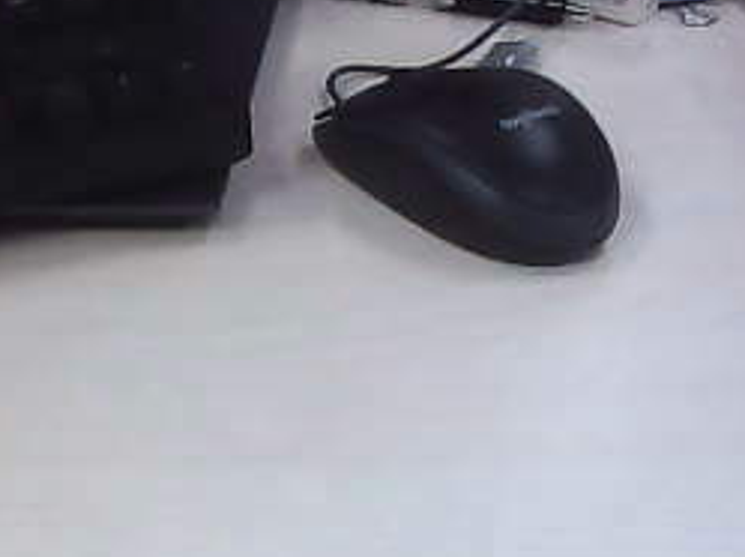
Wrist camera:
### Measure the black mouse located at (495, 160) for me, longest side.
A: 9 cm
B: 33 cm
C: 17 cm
A

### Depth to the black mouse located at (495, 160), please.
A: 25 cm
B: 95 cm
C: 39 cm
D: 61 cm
C

